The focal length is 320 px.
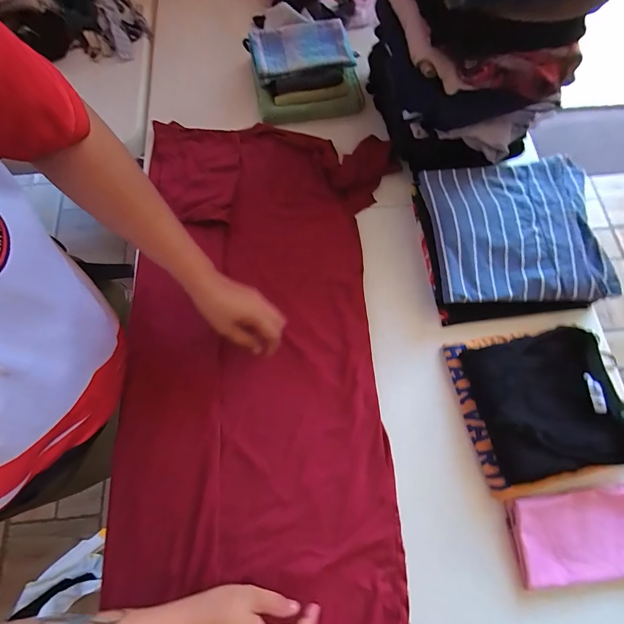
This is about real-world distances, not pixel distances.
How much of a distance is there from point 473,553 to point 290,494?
0.870ft

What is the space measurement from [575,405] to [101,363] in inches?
23.33

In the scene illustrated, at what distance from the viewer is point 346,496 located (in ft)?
1.409

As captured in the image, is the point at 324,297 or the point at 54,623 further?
the point at 324,297

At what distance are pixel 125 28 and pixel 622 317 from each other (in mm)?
1863

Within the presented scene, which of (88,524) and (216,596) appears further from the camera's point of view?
(88,524)

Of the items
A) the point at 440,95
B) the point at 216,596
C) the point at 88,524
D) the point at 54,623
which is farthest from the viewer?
the point at 88,524

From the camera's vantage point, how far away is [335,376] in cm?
49.1

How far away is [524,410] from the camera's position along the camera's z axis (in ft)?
1.419

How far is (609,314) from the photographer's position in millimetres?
1281

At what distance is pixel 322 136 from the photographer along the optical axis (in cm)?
62.5

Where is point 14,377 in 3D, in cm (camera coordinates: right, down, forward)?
(-19.3, 4.2, 20.9)

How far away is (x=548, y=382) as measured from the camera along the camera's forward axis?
45.2 centimetres

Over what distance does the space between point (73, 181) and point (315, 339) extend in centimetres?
34.9

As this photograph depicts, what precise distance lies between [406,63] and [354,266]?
31.4 cm

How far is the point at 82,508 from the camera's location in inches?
41.05

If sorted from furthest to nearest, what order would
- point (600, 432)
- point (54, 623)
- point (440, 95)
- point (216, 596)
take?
point (440, 95) → point (600, 432) → point (216, 596) → point (54, 623)

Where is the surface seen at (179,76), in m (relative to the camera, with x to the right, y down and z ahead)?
(-0.427, -0.758, 1.036)

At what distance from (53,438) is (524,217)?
0.649 metres

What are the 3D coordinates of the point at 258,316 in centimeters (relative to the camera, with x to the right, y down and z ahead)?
(-7.0, 0.6, 41.7)

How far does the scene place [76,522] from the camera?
104.3 centimetres

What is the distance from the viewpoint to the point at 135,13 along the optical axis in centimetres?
69.7

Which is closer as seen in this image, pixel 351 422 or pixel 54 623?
pixel 54 623
